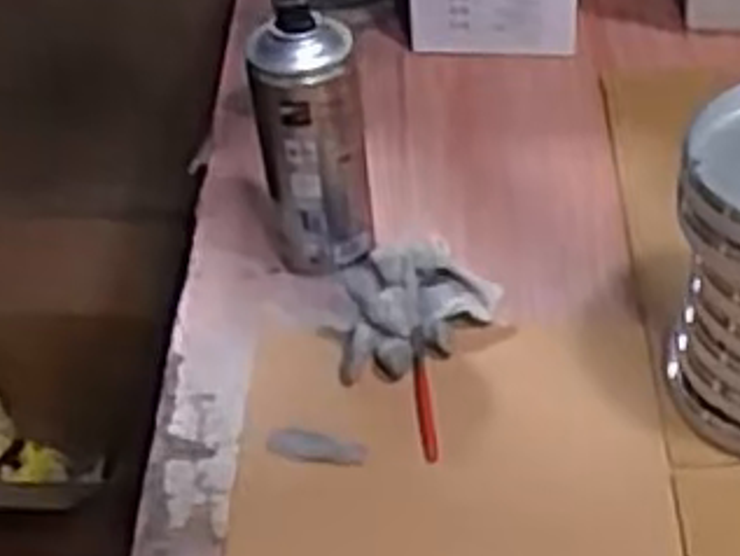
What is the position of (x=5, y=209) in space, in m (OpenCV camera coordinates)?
(-0.356, -0.065, 1.427)

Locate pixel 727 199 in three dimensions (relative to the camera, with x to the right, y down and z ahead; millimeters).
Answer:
(177, -39, 681)

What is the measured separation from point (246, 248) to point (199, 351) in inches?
3.69

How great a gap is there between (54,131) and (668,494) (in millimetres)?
845

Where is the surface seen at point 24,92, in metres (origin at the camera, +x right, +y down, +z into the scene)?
(-0.325, -0.174, 1.382)

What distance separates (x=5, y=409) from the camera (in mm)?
1469

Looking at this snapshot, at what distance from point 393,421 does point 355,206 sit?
0.497 ft

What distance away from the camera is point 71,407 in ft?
4.797

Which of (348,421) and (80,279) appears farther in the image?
(80,279)

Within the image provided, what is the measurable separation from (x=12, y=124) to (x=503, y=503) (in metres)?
0.821

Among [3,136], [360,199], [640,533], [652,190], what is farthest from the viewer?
[3,136]

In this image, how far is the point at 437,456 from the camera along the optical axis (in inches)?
30.02

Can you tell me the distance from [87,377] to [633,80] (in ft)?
2.259

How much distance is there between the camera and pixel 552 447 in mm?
754

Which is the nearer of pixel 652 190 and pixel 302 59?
pixel 302 59

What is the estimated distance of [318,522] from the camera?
0.755 meters

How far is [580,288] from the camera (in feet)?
2.861

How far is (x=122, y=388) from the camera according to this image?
1448 mm

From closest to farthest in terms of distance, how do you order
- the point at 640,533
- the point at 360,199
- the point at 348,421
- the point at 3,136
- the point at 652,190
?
the point at 640,533, the point at 348,421, the point at 360,199, the point at 652,190, the point at 3,136

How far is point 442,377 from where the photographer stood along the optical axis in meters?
0.807

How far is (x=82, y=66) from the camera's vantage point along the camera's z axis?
4.449ft

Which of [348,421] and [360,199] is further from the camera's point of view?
[360,199]

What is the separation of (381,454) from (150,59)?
672mm
